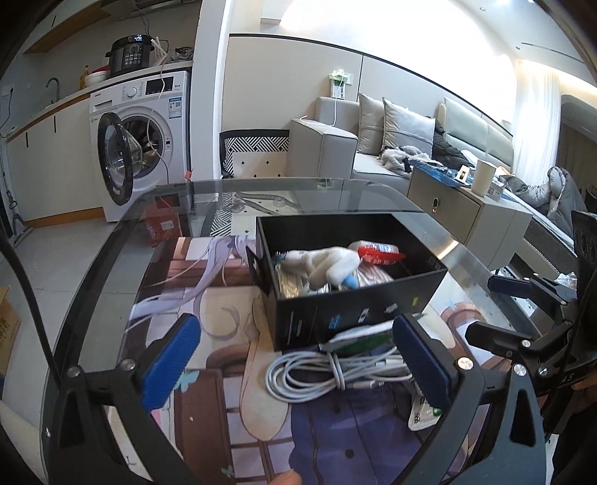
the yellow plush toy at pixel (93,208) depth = yellow plush toy not visible
foreground pick, the surface at (253,137) vs the surface at (417,370) = the surface at (417,370)
sofa position in the image = (372,164)
range to the black box at pixel (357,315) = 19.0 centimeters
spatial distance the surface at (396,99) to the surface at (341,234) = 196.4 centimeters
